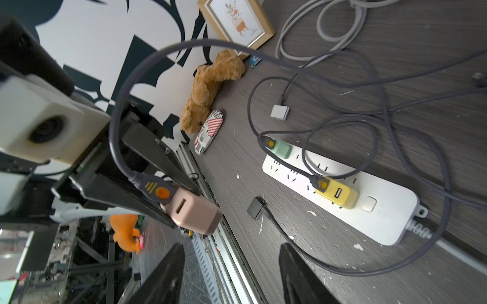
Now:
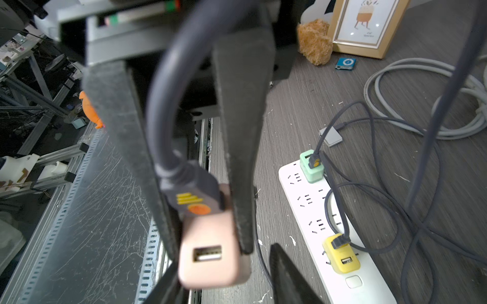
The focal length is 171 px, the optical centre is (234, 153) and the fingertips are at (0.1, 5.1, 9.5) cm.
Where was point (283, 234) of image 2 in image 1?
[302, 214]
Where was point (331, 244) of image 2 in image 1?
[321, 190]
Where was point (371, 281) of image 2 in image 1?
[381, 191]
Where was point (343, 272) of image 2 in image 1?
[345, 204]
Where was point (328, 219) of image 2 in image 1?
[314, 172]
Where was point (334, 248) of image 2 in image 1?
[324, 192]
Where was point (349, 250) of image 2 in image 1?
[333, 184]
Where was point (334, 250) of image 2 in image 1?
[325, 193]
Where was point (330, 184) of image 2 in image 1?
[301, 145]
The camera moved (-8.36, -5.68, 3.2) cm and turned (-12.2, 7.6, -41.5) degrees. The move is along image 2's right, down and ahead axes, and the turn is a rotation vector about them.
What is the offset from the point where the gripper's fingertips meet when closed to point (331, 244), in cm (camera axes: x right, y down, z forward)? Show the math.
Same point in image 1: (321, 190)
Lens distortion: small
With the camera's turn undone = (321, 190) rotated by (12.2, -7.6, 41.5) degrees = (263, 191)
Parallax in x = 263 - 331 = -68 px
Pixels from centre = 263 - 234 = 29 px
Depth = (focal length * move right - pixels from centre * move ahead) / parallax = (171 * (-8.36) - 29 * 3.2) / (-68) = (-1429.56 - 92.8) / (-68) = -1522.36 / (-68) = 22.4 cm
Right of the camera ~ 12.7 cm
Down from the camera ~ 11.2 cm
From the fingertips = (right, down, depth) - fingertips = (12.7, 11.2, 22.4) - (0.1, 5.1, 9.5) = (12.6, 6.1, 12.9) cm
Is that point where the fingertips would close? no
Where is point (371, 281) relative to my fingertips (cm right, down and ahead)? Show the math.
Same point in image 1: (381, 191)
Lens distortion: small
With the camera's turn undone = (381, 191) rotated by (12.2, -7.6, 41.5) degrees = (299, 223)
Parallax in x = 299 - 371 = -72 px
Pixels from centre = 299 - 234 = 65 px
Depth = (focal length * move right - pixels from centre * move ahead) / parallax = (171 * (-8.36) - 65 * 3.2) / (-72) = (-1429.56 - 208) / (-72) = -1637.56 / (-72) = 22.7 cm
Right of the camera ~ 18.3 cm
Down from the camera ~ 15.8 cm
From the fingertips = (right, down, depth) - fingertips = (18.3, 15.8, 22.7) - (0.1, 5.1, 9.5) = (18.2, 10.7, 13.2) cm
Is that point where the fingertips would close? no
